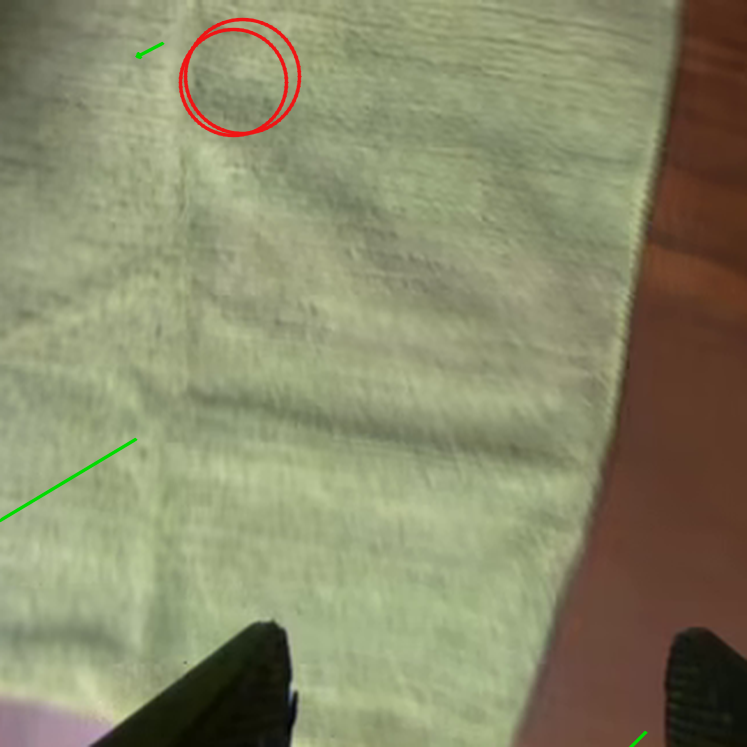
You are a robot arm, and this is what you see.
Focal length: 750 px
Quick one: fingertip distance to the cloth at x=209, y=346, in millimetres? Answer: 200
